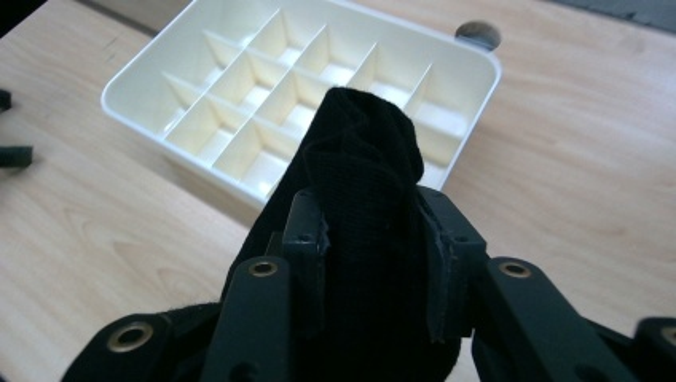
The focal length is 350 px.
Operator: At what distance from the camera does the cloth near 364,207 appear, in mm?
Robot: I'd say 87 millimeters.
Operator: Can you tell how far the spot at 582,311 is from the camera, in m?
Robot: 0.26 meters.
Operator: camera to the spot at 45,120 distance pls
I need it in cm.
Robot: I'd say 39 centimeters.
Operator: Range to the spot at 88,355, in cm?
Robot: Estimated at 5 centimeters.
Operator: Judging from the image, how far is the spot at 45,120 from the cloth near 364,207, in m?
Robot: Close to 0.47 meters.
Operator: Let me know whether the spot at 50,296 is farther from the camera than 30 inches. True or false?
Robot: false
